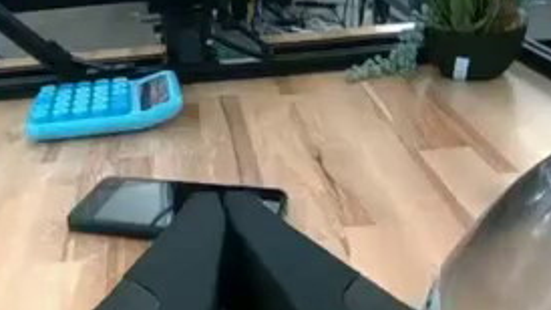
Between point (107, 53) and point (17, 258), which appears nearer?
point (17, 258)

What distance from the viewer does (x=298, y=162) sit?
1.823 ft

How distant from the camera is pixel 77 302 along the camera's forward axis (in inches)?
15.39

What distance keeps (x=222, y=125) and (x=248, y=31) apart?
18.7cm

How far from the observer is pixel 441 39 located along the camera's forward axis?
0.72 m

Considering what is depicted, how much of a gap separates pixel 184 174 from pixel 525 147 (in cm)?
27.6

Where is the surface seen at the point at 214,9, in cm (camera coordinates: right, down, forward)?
(-7.2, -16.8, 74.1)

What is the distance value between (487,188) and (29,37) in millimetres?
502

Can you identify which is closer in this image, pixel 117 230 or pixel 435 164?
pixel 117 230

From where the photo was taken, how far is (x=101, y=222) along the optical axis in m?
0.47

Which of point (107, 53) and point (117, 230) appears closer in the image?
point (117, 230)

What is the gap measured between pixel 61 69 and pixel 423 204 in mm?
456

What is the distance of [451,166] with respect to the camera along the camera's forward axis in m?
0.54

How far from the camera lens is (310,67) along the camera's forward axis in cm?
76.5

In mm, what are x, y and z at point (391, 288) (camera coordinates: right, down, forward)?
(65, 77, 402)

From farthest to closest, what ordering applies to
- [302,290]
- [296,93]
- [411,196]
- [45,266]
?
1. [296,93]
2. [411,196]
3. [45,266]
4. [302,290]

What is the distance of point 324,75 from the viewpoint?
2.455 ft

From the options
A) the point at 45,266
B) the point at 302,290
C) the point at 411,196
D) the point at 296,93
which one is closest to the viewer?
the point at 302,290

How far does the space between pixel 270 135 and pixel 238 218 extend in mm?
513

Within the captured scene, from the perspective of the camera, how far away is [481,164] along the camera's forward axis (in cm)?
54.1

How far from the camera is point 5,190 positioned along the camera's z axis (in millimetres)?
528

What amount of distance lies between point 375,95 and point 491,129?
125 mm

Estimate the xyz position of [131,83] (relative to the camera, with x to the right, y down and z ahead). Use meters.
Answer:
(-0.157, -0.078, 0.694)
